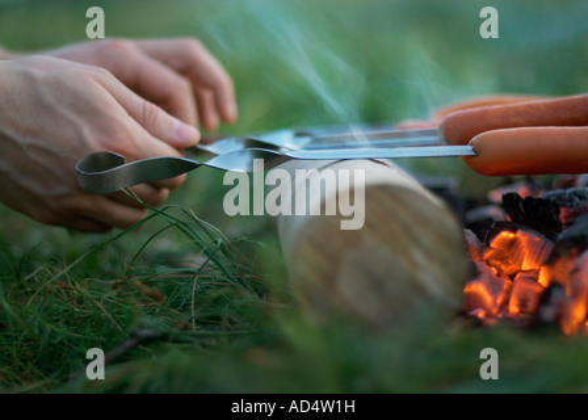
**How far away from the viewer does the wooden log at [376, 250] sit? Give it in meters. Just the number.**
0.534

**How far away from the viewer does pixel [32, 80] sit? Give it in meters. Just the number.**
0.674

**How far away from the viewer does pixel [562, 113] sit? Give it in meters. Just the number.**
0.660

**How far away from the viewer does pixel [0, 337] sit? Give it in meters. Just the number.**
0.625

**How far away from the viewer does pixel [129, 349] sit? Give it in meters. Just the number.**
0.591

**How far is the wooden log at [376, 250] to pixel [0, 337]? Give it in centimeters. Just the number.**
26.3

